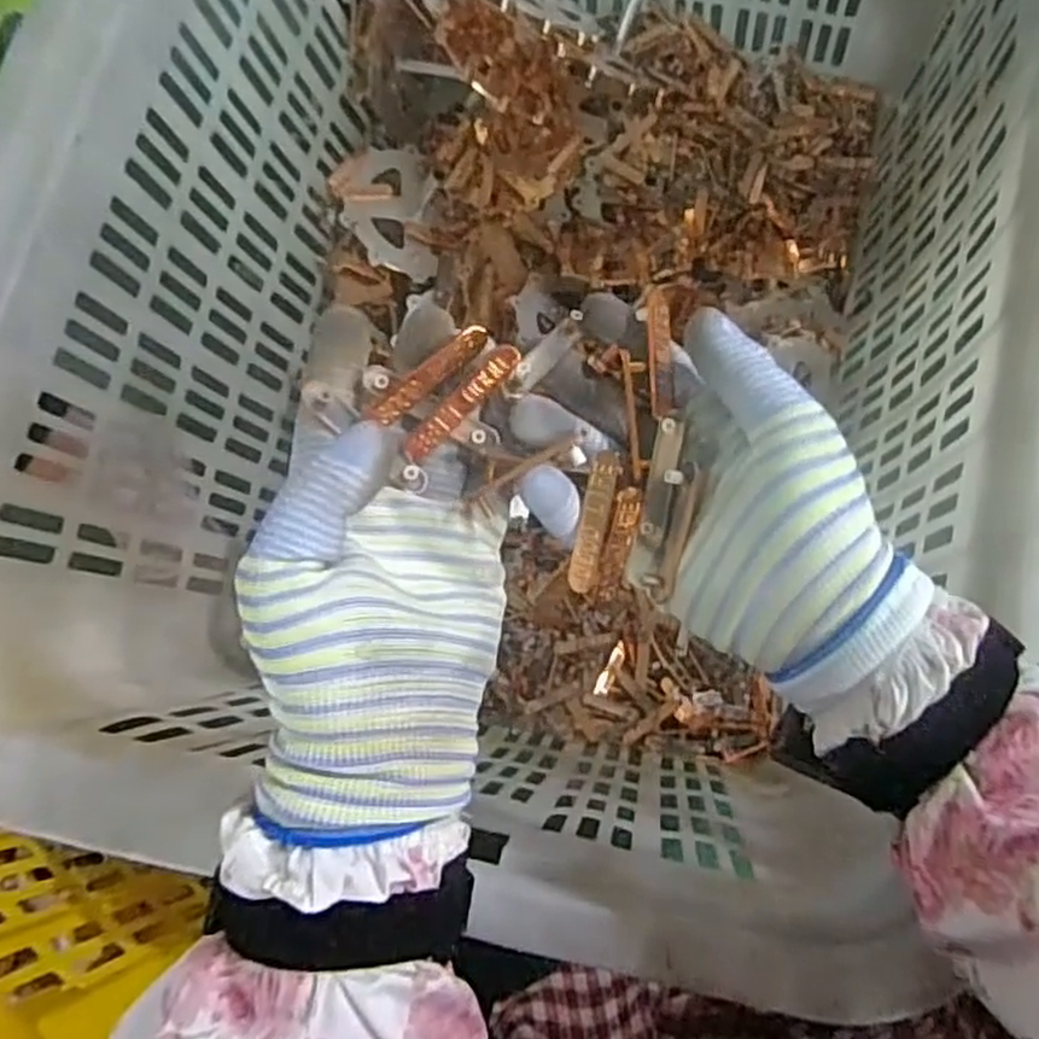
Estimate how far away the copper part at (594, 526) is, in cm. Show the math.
Edge pixels: (609, 453), (578, 596)
True span ≈ 5.8 cm
Span in pixels = √((609 − 578)² + (596 − 453)²) = 146 px
Focal length ≈ 840 px
Distance = focal length × true span ÷ span in pixels = 840 × 5.8 ÷ 146 = 33.4 cm
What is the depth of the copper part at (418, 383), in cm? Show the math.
Edge pixels: (370, 422), (482, 328)
True span ≈ 5.6 cm
Span in pixels = √((482 − 370)² + (422 − 328)²) = 146 px
Distance = focal length × true span ÷ span in pixels = 840 × 5.6 ÷ 146 = 32.2 cm
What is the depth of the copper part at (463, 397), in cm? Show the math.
Edge pixels: (517, 349), (409, 461)
True span ≈ 5.9 cm
Span in pixels = √((517 − 409)² + (461 − 349)²) = 156 px
Distance = focal length × true span ÷ span in pixels = 840 × 5.9 ÷ 156 = 31.8 cm
